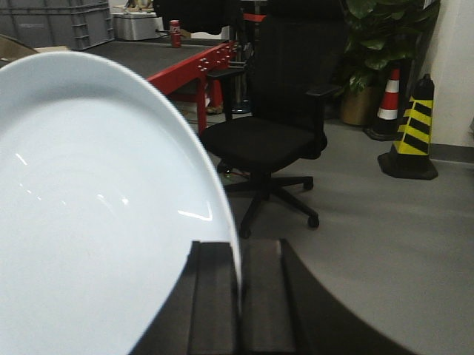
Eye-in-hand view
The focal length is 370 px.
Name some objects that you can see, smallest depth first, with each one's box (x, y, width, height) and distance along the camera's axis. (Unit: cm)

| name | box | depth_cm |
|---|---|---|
| black office chair | [200, 0, 147, 238] | 180.9 |
| gray plastic crate | [0, 0, 113, 50] | 199.7 |
| red can | [170, 20, 11, 28] | 204.4 |
| yellow black traffic cone | [378, 74, 60, 106] | 226.9 |
| silver toolbox | [113, 12, 51, 29] | 229.4 |
| green potted plant | [338, 0, 102, 125] | 258.8 |
| red white traffic cone | [364, 66, 36, 75] | 276.1 |

